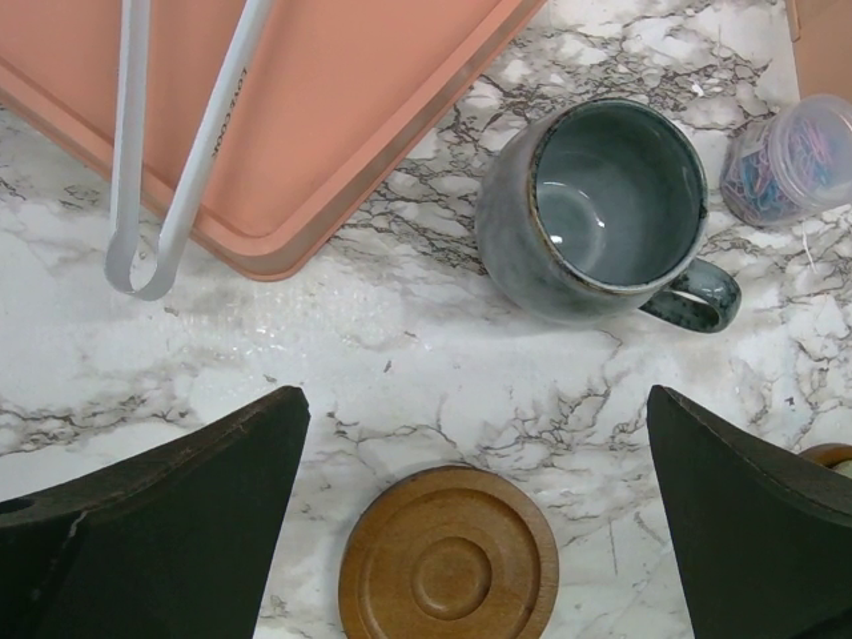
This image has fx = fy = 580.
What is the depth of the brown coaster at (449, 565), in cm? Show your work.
Actual span ≈ 10.5 cm
Edge pixels: (345, 552), (557, 552)
Span in pixels = 557 − 345 = 212 px
Distance = focal length × actual span ÷ span in pixels = 580 × 10.5 ÷ 212 = 28.7 cm
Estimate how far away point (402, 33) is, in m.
0.279
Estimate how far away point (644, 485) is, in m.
0.321
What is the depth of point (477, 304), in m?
0.301
